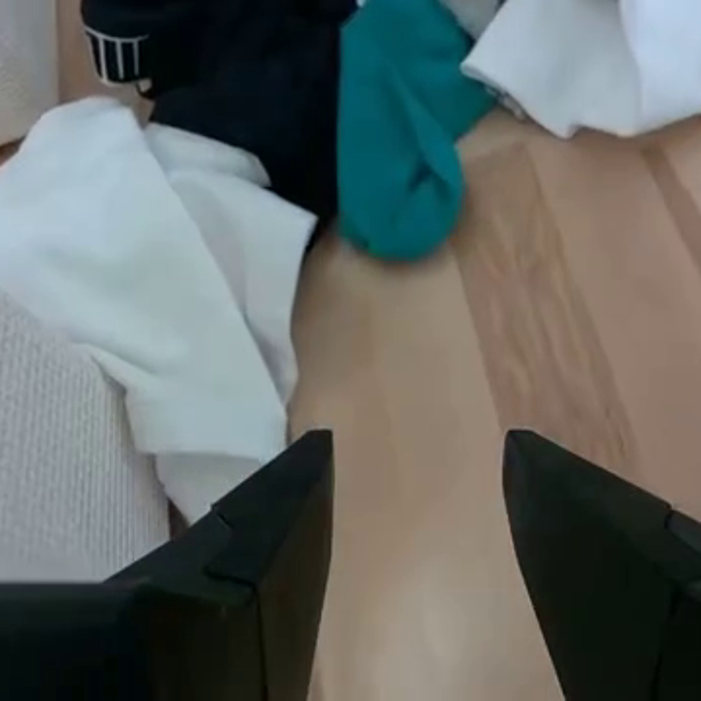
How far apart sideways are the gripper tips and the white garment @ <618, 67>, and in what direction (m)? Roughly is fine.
Right by 0.10 metres

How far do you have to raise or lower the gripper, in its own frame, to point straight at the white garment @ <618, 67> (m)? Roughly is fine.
Up by 0.08 metres

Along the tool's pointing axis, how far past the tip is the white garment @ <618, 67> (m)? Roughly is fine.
0.19 metres

